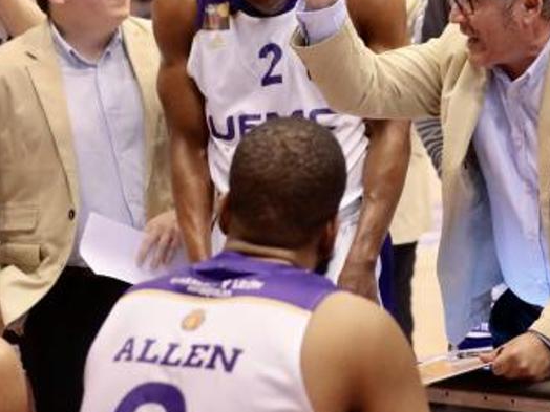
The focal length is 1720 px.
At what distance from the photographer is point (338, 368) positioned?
260 cm

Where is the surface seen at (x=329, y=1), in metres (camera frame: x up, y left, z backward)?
(0.46, -0.12, -3.88)

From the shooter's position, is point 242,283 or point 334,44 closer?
point 242,283

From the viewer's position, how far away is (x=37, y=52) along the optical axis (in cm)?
482

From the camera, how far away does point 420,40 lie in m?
5.37

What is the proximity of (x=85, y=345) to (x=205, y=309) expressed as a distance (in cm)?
218

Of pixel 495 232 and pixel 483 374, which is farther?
pixel 495 232

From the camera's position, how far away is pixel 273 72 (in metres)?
4.73

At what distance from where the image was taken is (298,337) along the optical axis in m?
2.61

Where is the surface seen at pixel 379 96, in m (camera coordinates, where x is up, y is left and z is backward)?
(0.27, -0.26, -4.20)

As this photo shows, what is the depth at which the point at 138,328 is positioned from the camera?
2.73m

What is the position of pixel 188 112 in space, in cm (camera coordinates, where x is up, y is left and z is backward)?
(26, 24, -481)

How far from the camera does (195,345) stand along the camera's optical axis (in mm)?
2651

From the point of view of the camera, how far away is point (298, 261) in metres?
2.81

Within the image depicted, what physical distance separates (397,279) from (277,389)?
3.26m

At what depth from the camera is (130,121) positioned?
4899mm

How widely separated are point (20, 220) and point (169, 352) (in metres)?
2.18

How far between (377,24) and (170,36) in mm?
584

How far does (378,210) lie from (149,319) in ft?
6.58

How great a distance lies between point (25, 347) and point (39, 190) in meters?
0.45

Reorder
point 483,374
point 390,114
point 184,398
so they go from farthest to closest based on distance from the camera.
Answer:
1. point 390,114
2. point 483,374
3. point 184,398

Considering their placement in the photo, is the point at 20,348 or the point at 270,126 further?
the point at 20,348

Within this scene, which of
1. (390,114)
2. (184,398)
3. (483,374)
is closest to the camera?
(184,398)
